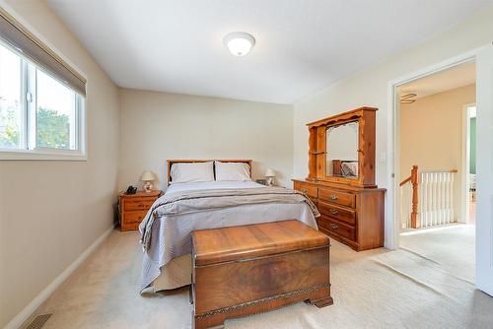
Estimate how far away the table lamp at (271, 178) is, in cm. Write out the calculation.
Endpoints: (270, 168), (270, 185)
Real span: about 34.0 cm
Span in pixels = 185 - 168 = 17 px
Focal length: about 220 px
Depth = focal length * real span / span in pixels = 220 * 34.0 / 17 = 440.0 cm
